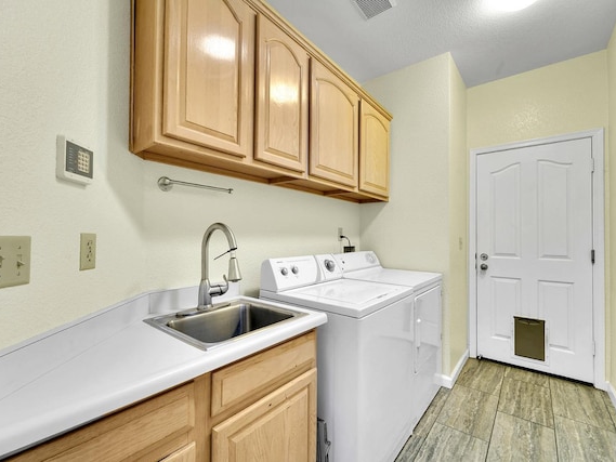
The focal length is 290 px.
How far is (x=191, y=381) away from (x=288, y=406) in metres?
0.46

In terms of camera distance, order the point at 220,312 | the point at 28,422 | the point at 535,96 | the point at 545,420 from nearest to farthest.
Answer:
the point at 28,422 < the point at 220,312 < the point at 545,420 < the point at 535,96

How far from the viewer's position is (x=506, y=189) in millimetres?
2646

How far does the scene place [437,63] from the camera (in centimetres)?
234

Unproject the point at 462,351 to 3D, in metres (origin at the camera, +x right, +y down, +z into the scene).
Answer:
(1.42, 1.10, 2.64)

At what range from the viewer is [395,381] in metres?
1.52

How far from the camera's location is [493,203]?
2.71 meters

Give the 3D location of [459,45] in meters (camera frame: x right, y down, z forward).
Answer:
(1.16, -1.42, 2.21)

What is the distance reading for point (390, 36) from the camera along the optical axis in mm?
2092

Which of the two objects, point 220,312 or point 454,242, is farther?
point 454,242

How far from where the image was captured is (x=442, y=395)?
7.11ft

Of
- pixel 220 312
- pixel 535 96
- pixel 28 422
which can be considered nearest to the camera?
pixel 28 422

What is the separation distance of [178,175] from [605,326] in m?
3.20

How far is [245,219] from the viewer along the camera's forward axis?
171 centimetres

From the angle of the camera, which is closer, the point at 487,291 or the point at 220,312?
the point at 220,312

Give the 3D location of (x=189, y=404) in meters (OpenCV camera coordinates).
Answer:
(-0.33, 0.48, 0.79)

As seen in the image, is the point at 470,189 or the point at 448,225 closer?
the point at 448,225

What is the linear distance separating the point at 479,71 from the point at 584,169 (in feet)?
3.88

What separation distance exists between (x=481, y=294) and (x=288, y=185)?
2174 millimetres

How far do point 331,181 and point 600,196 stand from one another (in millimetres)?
2140

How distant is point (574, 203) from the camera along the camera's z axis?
236 cm

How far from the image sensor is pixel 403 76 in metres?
2.53

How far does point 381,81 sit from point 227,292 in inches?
91.5
